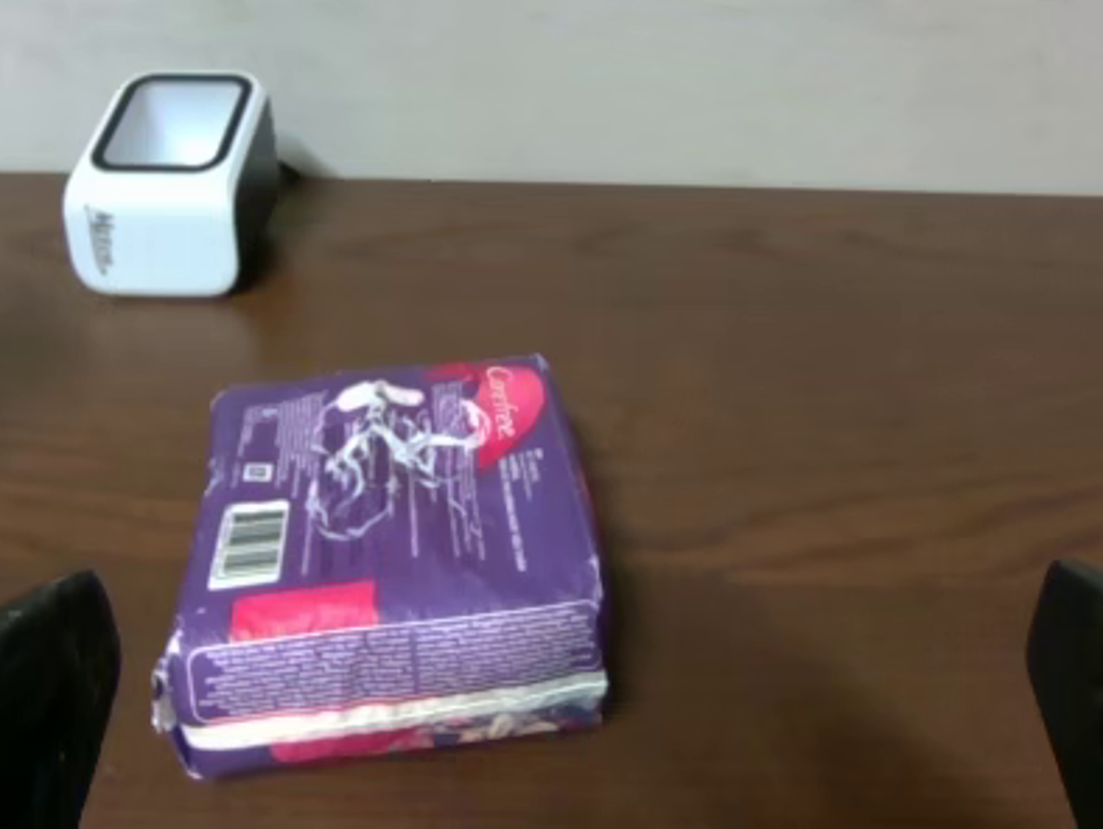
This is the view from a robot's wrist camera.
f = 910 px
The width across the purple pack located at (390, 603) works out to 10.6 centimeters.
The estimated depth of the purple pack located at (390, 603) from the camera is 22.6 centimeters.
